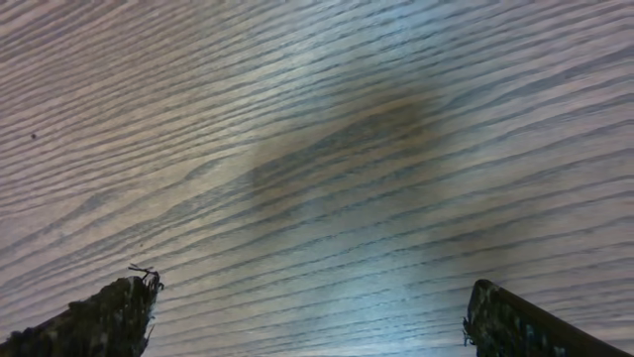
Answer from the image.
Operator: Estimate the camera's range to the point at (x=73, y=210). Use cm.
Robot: 19.1 centimeters.
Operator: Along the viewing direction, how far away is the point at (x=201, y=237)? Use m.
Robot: Approximately 0.179 meters.
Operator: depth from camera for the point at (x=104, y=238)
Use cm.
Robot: The point at (x=104, y=238) sits about 19.2 centimeters away.
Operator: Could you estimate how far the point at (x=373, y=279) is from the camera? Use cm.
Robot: Somewhere near 16.5 centimeters.
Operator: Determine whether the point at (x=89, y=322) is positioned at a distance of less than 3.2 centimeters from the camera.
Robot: nope
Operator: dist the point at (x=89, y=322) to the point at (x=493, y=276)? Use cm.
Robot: roughly 15.9 centimeters
